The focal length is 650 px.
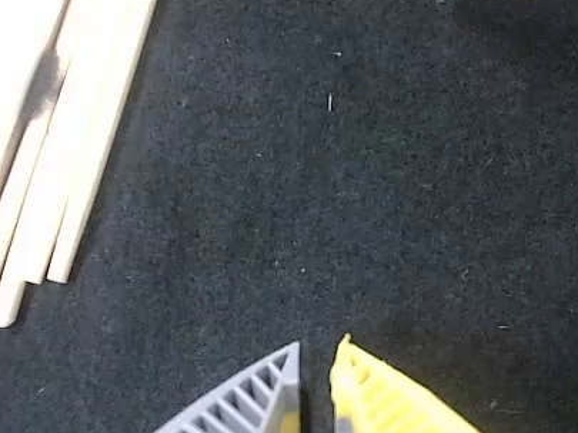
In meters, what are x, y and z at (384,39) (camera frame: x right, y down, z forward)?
(0.025, -0.046, 0.170)

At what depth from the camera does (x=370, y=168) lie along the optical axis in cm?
15.9

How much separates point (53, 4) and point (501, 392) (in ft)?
0.52

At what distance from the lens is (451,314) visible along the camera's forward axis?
14.5 centimetres

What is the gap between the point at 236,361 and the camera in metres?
0.15

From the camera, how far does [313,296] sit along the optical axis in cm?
15.3

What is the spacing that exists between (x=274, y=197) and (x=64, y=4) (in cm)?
8.6

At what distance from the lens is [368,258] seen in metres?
0.15

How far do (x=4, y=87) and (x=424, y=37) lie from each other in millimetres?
116

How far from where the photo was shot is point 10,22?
0.636 feet

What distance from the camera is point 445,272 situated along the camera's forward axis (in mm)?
148

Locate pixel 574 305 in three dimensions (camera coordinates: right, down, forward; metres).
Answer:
(0.064, 0.020, 0.140)

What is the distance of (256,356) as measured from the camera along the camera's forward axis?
151 millimetres

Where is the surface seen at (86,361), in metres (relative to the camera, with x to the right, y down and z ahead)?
(-0.049, 0.035, 0.160)

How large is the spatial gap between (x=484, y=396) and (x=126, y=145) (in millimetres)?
109

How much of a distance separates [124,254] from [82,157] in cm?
2.8

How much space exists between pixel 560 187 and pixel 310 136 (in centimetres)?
6.2

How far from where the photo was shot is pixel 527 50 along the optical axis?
0.16m
